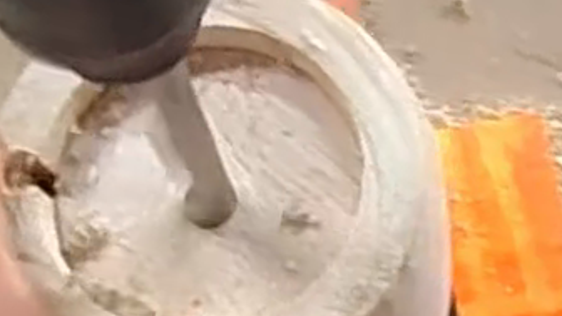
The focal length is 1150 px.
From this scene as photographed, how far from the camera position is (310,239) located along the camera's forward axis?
324 mm

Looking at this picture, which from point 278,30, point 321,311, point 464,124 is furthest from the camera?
point 464,124

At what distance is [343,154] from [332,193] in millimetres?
12

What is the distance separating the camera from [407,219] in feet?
1.006

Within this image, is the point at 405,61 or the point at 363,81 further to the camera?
the point at 405,61

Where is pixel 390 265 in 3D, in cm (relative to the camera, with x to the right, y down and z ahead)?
(2.9, 2.8, 30.3)

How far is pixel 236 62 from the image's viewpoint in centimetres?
34.4

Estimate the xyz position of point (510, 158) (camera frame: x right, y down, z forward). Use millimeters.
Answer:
(88, 0, 433)

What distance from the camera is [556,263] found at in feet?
1.362

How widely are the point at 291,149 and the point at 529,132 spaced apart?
138mm

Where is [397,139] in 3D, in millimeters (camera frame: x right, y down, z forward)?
(32, -5, 312)

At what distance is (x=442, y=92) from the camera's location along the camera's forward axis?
18.25 inches

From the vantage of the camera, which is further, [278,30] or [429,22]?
[429,22]

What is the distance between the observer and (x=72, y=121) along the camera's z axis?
13.36 inches

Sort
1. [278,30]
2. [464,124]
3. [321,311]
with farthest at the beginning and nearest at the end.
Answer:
[464,124], [278,30], [321,311]

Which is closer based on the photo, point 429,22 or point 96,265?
point 96,265

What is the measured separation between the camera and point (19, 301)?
29.6 cm

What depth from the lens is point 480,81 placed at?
0.464m

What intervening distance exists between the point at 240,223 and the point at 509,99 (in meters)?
0.170

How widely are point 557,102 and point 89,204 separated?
0.679 ft

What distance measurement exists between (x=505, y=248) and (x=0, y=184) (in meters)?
0.189

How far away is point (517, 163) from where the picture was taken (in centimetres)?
43.2
